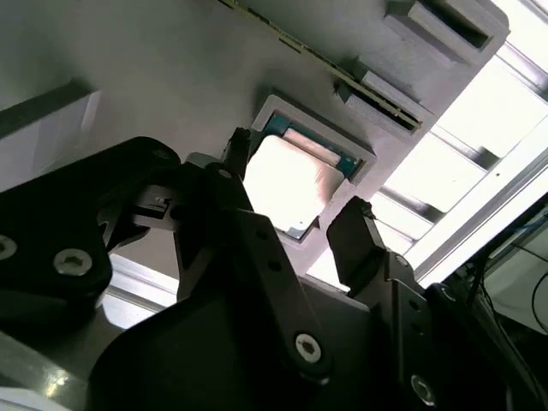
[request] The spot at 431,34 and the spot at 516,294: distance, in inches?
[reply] 53.9 in
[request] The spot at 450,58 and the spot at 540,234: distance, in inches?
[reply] 46.3 in
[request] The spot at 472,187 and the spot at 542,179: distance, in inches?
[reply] 1.4 in
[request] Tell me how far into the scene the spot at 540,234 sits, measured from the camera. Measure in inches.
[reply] 40.6 in
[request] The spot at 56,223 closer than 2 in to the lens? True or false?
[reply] false
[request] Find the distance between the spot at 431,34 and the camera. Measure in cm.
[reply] 12.0 cm
